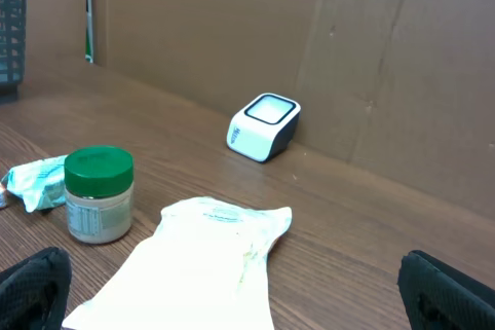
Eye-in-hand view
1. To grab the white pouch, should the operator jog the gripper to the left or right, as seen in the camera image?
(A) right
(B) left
B
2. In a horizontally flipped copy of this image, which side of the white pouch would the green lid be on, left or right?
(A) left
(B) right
B
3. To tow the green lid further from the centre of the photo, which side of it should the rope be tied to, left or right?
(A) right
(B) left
B
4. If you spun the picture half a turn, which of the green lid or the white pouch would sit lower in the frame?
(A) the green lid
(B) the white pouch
A
